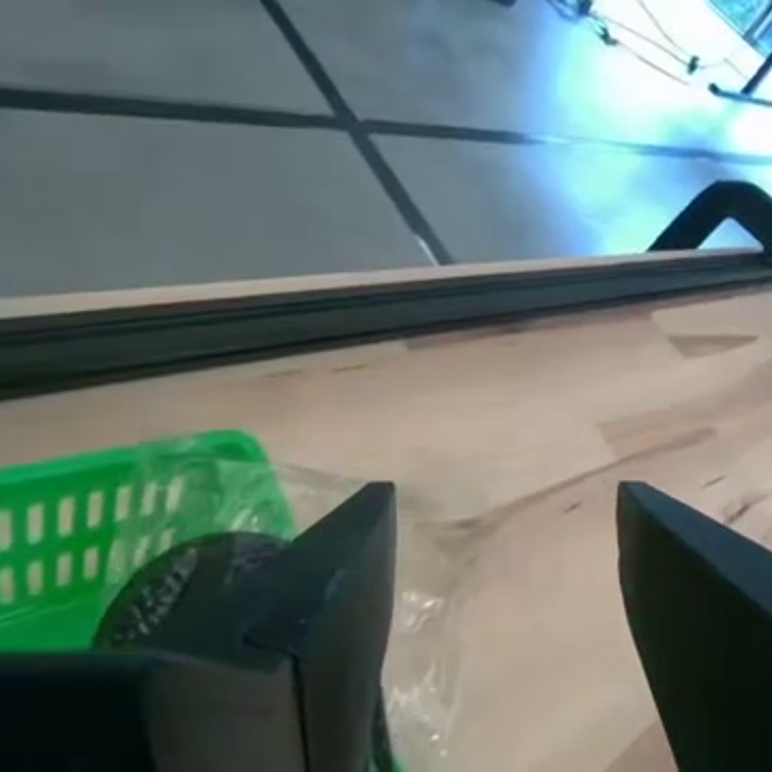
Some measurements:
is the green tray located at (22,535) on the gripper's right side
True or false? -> False.
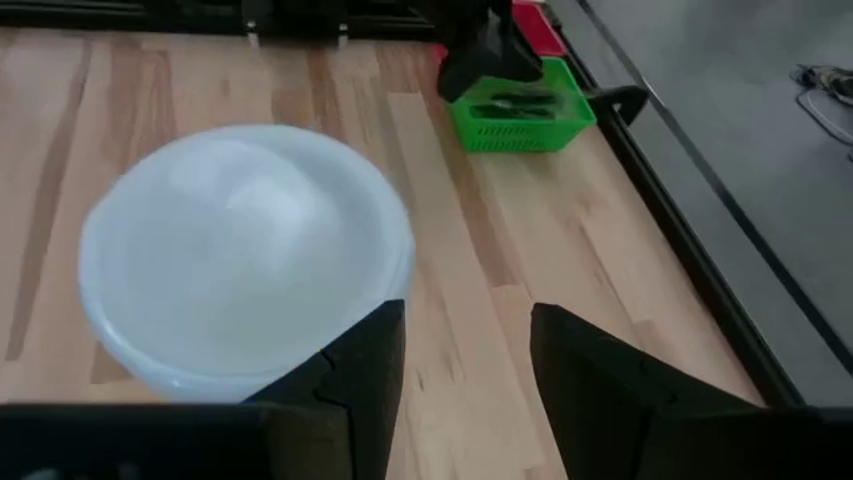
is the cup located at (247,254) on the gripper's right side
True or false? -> False.
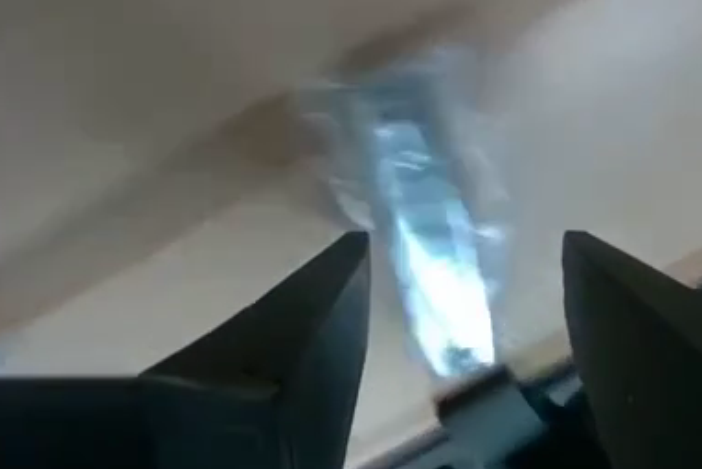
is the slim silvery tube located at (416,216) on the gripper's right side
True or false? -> False.
